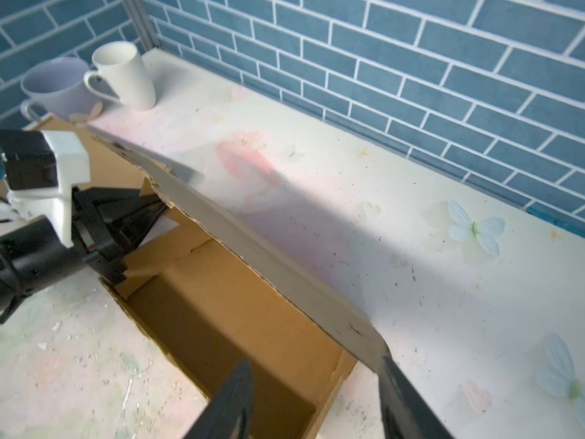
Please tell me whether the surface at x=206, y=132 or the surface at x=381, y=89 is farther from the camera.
surface at x=206, y=132
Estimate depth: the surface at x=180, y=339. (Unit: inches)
13.5
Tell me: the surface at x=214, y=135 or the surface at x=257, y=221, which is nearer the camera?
surface at x=257, y=221
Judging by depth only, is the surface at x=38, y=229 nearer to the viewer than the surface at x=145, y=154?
Yes.
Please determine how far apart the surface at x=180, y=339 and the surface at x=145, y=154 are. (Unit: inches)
14.4
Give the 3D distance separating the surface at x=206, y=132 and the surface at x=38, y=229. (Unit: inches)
14.7
